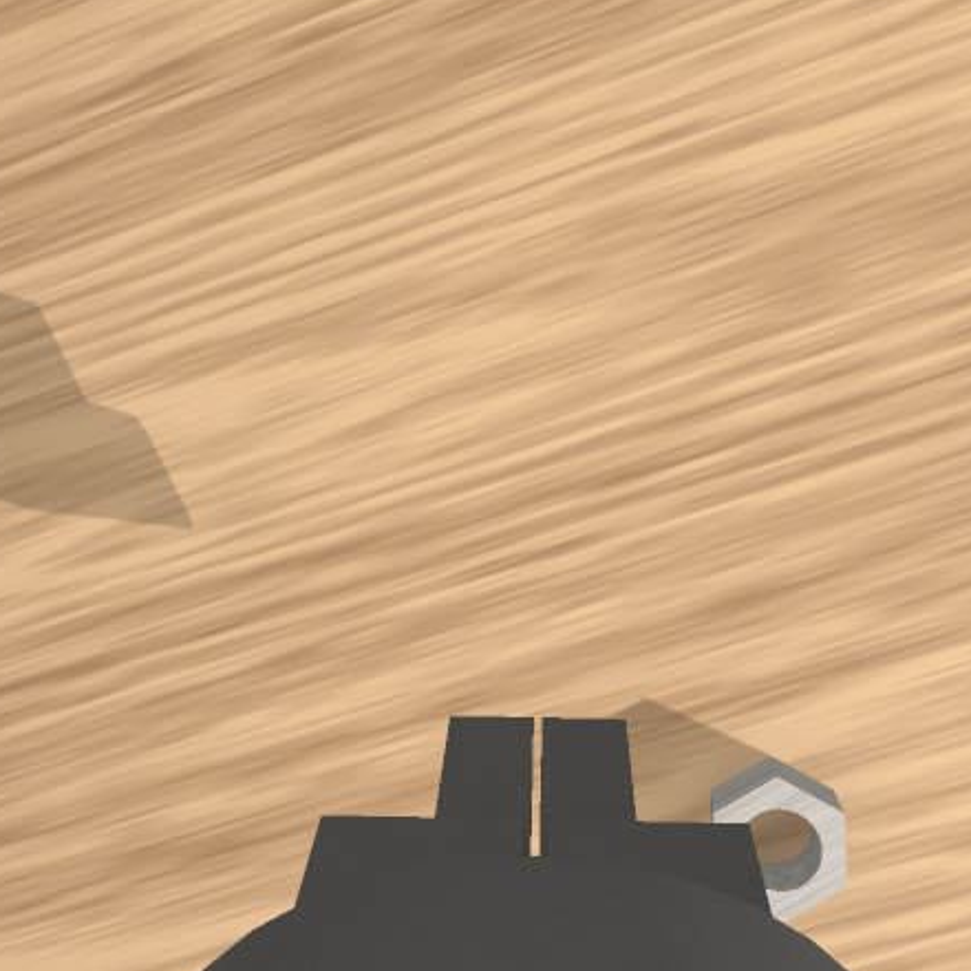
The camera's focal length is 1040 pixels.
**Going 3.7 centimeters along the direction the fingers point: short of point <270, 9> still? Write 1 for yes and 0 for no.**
1

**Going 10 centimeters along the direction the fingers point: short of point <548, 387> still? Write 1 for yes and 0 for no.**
0

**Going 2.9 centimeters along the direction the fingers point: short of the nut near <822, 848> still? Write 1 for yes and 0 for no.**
0

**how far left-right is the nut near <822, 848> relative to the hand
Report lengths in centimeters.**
4.2 centimeters right

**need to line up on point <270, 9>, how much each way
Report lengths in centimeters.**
4.4 centimeters left, 8.7 centimeters up

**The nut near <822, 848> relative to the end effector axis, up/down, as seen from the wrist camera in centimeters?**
2.8 centimeters down

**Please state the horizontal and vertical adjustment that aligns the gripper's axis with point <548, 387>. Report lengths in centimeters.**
0.1 centimeters right, 3.2 centimeters up

